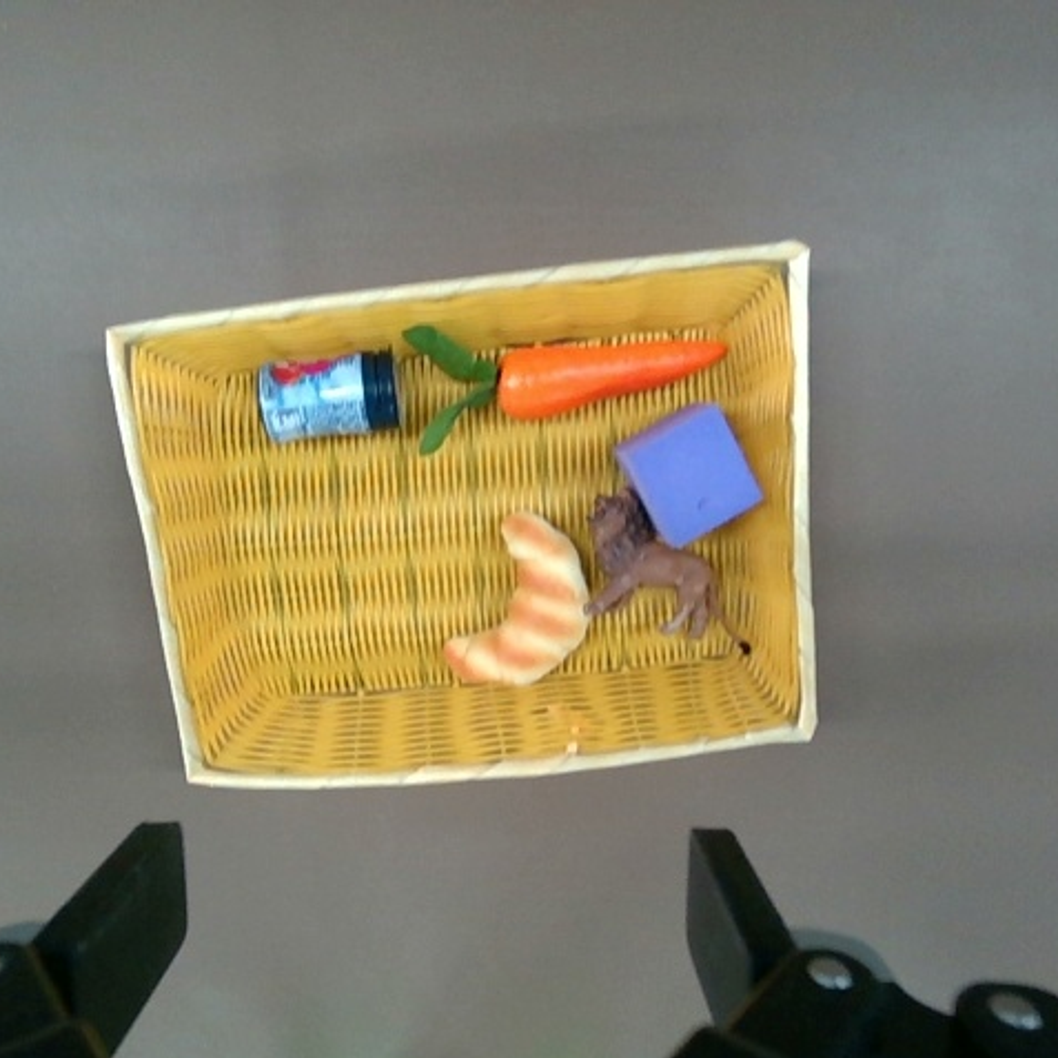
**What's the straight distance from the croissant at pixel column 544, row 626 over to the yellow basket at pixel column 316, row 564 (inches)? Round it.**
approx. 6 in

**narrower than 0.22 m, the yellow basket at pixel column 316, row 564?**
no

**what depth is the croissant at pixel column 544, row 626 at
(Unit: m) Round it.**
approx. 0.53 m

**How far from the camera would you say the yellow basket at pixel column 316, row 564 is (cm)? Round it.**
approx. 56 cm

